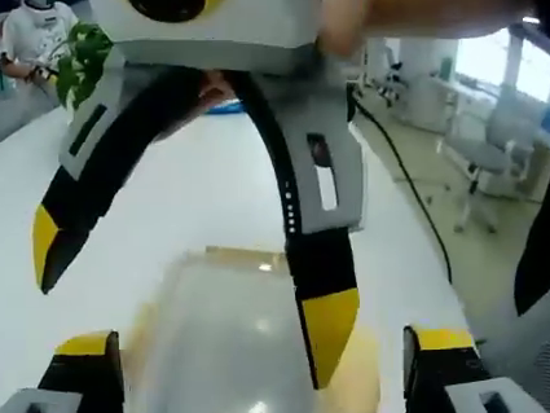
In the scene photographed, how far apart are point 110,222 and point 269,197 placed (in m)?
0.220

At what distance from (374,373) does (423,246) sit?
0.188m

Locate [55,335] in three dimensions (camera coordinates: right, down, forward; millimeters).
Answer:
(-205, 123, 174)

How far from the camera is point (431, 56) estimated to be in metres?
2.871

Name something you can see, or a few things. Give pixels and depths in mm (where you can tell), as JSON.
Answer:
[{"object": "potted plant", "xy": [79, 62], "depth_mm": 408}, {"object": "yellow latch", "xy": [234, 260], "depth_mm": 281}, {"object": "clear plastic container", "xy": [228, 412]}]

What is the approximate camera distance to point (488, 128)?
158.7 centimetres

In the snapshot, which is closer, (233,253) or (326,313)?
(326,313)

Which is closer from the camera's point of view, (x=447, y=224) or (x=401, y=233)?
(x=401, y=233)

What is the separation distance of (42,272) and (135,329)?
0.127 m

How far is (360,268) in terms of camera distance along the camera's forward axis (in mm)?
281

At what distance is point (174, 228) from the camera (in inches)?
12.40

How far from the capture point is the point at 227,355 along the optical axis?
19.5 cm

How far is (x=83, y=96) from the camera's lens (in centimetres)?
46.6

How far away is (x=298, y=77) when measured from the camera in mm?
88

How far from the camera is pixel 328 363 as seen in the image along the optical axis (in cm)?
9.8

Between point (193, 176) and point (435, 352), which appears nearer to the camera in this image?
point (435, 352)

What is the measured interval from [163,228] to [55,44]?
1.287 m

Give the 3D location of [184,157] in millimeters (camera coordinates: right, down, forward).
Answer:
(-163, -89, 471)
